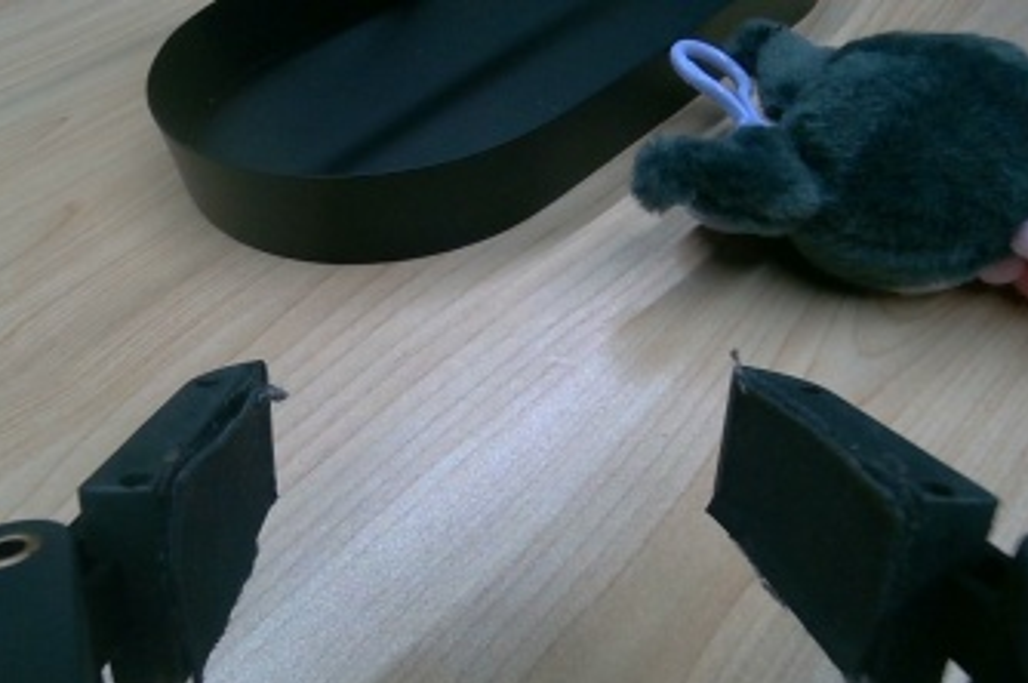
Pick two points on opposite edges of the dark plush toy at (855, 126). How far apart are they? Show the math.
Real size ~ 5.7 cm
Edges: (846, 281), (861, 41)
Apparent size = sqrt((861 - 846)**2 + (281 - 41)**2) = 240 px
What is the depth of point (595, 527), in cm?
14.0
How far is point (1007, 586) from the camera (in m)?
0.062
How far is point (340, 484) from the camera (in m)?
0.154
